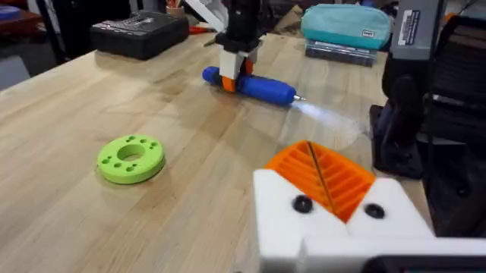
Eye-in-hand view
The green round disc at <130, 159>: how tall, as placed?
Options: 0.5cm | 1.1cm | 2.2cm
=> 2.2cm
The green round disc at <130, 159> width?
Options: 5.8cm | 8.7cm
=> 8.7cm
